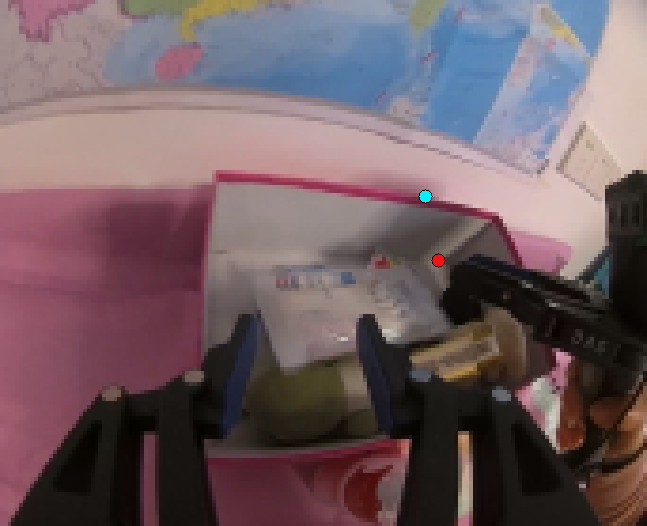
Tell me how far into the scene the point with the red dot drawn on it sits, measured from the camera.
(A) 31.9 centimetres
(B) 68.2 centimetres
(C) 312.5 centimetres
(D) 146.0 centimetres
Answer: A
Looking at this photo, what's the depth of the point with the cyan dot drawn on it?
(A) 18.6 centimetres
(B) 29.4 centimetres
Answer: B
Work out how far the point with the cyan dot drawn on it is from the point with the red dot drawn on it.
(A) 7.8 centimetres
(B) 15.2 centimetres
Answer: A
